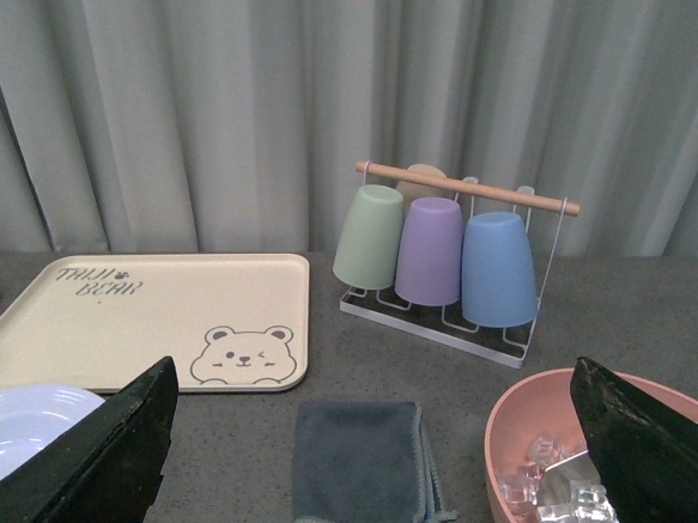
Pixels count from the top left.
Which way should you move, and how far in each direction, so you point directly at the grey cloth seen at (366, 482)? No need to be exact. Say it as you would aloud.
right by three centimetres; down by twenty-nine centimetres

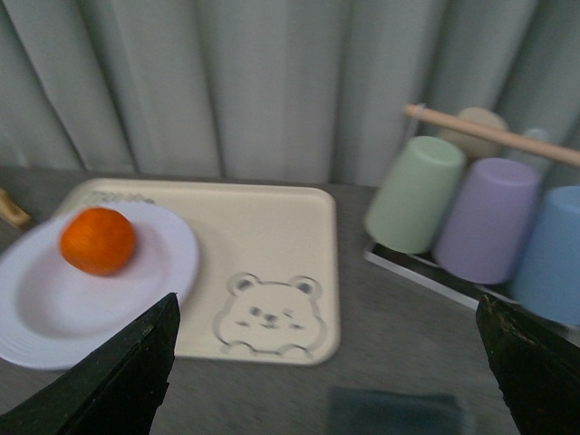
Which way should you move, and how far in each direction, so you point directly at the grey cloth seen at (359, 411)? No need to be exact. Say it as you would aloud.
right by five centimetres; down by twenty-three centimetres

